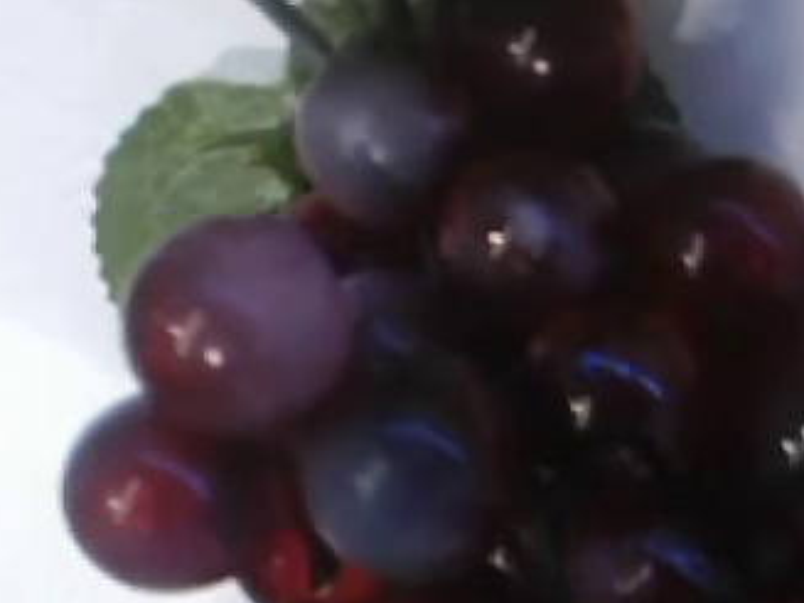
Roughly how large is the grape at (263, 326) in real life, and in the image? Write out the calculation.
True size ≈ 1.8 cm
Edge pixels: (126, 326), (352, 326)
Size in the image = 352 - 126 = 226 px
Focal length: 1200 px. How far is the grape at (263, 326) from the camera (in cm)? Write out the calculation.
Depth = focal length * true size / size in the image = 1200 * 1.8 / 226 = 9.6 cm
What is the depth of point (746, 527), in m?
0.109
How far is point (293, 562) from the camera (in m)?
0.107
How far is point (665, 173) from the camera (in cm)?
11.4
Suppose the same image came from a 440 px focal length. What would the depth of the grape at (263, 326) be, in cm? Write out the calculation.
Depth = focal length * true size / size in the image = 440 * 1.8 / 226 = 3.5 cm
